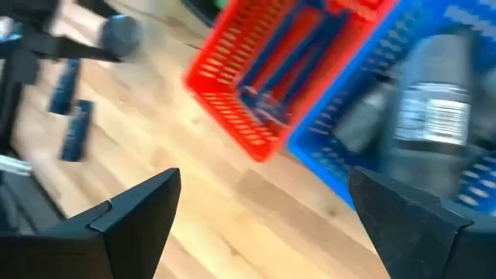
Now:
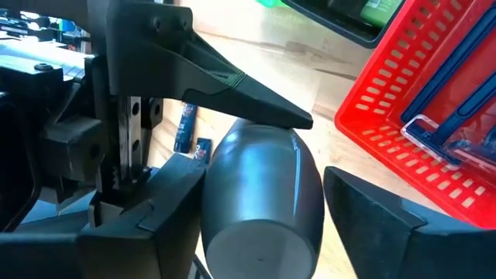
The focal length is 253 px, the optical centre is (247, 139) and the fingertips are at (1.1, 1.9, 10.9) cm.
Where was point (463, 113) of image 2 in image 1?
[269, 85]
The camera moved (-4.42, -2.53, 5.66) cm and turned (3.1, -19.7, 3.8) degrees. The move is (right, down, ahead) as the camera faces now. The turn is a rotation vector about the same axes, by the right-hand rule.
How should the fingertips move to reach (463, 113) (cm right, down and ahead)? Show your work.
In image 1: (269, 85)
Lens distortion: small
Corrected for the turn = (269, 85) rotated by (-3.1, 19.7, -3.8) degrees = (359, 90)
Parallax in x = 359 - 463 = -104 px
Pixels from centre = 359 - 247 = 112 px
Depth = (focal length * move right - pixels from centre * move ahead) / parallax = (253 * (-4.42) - 112 * 5.66) / (-104) = (-1118.26 - 633.92) / (-104) = -1752.18 / (-104) = 16.8 cm
Right of the camera ≈ 14.6 cm
Down from the camera ≈ -1.8 cm
Offset = (right, down, depth) - fingertips = (14.6, -1.8, 16.8) - (1.1, 1.9, 10.9) = (13.5, -3.7, 5.9) cm
Between the fingers? no
